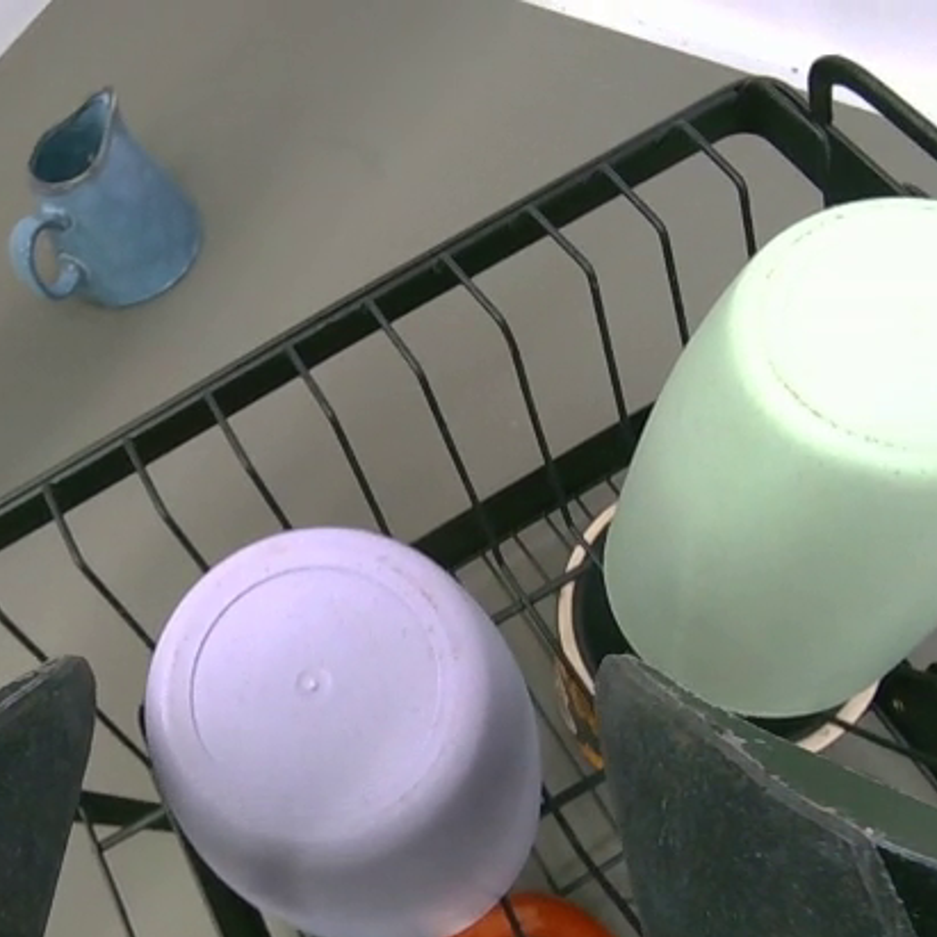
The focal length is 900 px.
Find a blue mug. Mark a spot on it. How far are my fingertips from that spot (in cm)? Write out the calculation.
Where the fingertips would meet: pixel (342, 676), depth ≈ 14.9 cm
Blue mug: pixel (124, 229), depth ≈ 51.2 cm
Forward = object depth - fingertip depth = 51.2 - 14.9 = 36.3 cm
Right of the fingertips ≈ -13.5 cm
Down from the fingertips ≈ -20.7 cm
Distance = √(forward² + right² + down²) = √(36.3² + (-13.5)² + (-20.7)²) = 43.9 cm
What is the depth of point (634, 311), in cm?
48.4
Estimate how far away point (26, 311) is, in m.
0.57
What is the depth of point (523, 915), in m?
0.32
